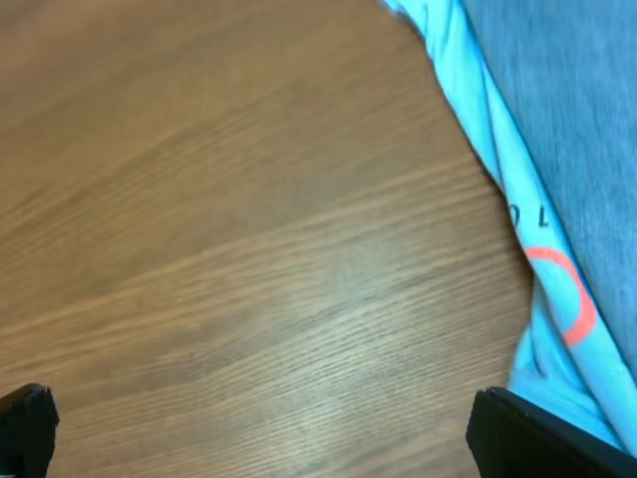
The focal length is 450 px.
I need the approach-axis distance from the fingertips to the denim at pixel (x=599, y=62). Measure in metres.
0.227 m in the pointing direction.
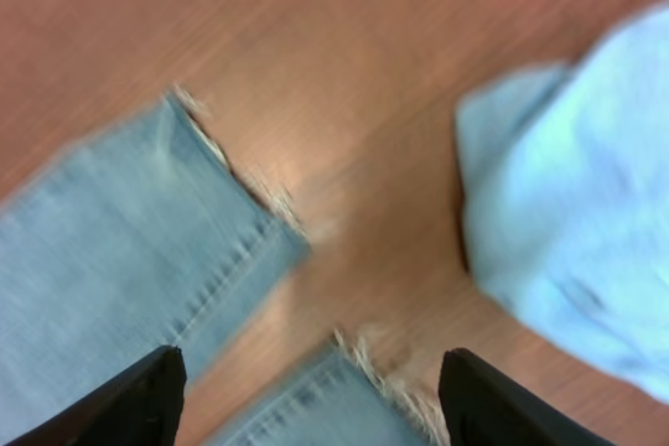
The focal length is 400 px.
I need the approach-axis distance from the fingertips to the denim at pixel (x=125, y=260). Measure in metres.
0.134 m in the pointing direction.
